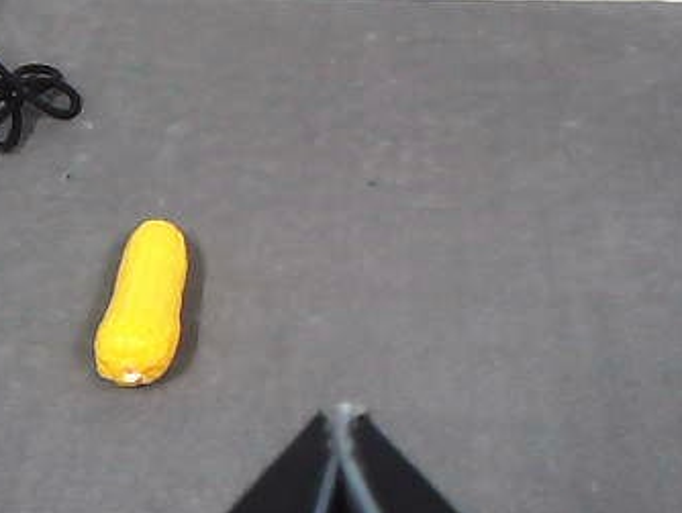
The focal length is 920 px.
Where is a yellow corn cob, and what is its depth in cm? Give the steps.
Location: (137, 336)
Edge pixels: (113, 293), (179, 315)
Span in pixels = √((179 - 113)² + (315 - 293)²) = 70 px
True span ≈ 4.1 cm
Depth = focal length · true span / span in pixels = 920 · 4.1 / 70 = 53.9 cm
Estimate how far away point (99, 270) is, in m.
0.60
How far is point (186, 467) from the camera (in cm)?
49.9
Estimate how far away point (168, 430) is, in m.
0.52
